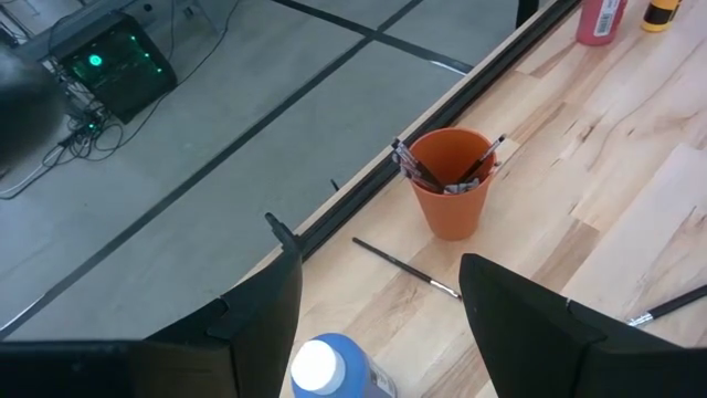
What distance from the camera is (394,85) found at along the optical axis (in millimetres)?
1921

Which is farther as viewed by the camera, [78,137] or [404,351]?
[78,137]

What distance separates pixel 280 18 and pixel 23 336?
2452 mm

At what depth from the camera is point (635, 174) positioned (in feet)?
1.272

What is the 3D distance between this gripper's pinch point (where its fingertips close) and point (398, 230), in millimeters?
318

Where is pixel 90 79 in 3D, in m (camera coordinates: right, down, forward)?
(-1.619, -0.753, 2.157)

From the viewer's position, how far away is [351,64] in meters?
2.122

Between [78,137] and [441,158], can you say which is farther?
[78,137]

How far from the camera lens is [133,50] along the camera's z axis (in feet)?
7.338

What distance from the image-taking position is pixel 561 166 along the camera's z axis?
41.6 cm

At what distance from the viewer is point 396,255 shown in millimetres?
407

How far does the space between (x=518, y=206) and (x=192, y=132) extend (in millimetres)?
2153

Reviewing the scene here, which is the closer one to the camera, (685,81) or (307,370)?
(307,370)

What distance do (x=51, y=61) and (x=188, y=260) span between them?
1.561 meters

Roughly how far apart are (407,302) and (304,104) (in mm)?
1811

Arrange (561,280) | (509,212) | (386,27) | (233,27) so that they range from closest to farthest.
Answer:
(561,280), (509,212), (386,27), (233,27)

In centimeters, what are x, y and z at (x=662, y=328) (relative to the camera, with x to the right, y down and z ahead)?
(26.4, 10.8, 30.4)

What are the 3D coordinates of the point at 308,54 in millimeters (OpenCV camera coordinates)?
(-303, -954, 2305)

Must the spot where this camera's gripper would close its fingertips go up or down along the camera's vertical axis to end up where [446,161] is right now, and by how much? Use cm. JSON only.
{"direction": "up", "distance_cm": 6.1}

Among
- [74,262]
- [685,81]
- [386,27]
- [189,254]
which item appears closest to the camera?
[685,81]

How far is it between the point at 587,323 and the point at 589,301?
32.5 cm

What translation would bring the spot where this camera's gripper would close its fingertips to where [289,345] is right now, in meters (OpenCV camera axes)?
(-0.027, 0.017, -0.020)

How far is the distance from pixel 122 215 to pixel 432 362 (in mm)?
2049

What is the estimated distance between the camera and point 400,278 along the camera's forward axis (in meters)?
0.391

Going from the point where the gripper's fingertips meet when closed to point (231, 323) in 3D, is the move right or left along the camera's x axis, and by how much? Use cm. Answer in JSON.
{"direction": "left", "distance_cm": 3.2}

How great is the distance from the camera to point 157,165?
206.4 cm

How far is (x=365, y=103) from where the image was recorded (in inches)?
74.82
